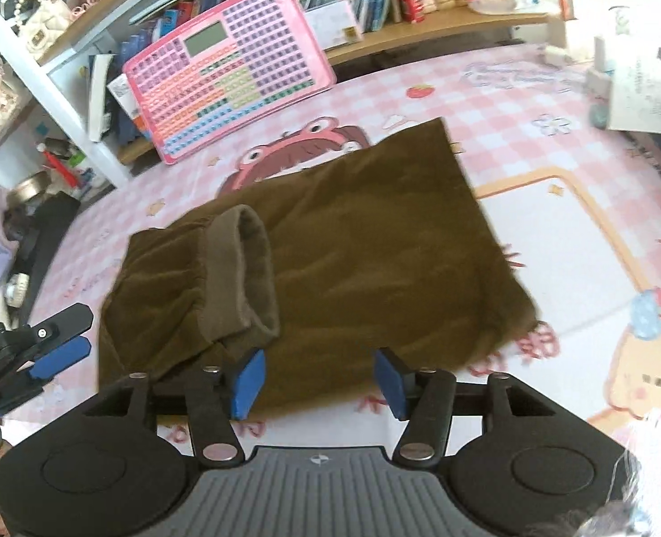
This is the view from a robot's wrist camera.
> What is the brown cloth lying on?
A pink and white tablecloth
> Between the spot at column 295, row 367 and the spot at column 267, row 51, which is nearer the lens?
the spot at column 295, row 367
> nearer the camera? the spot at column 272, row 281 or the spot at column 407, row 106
the spot at column 272, row 281
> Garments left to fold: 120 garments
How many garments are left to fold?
120 garments
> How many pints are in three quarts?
Six pints
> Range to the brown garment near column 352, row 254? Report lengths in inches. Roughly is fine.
9 inches
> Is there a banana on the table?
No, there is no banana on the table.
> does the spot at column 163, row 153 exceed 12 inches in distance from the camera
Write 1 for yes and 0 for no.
1
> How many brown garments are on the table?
There is one brown garment on the table.
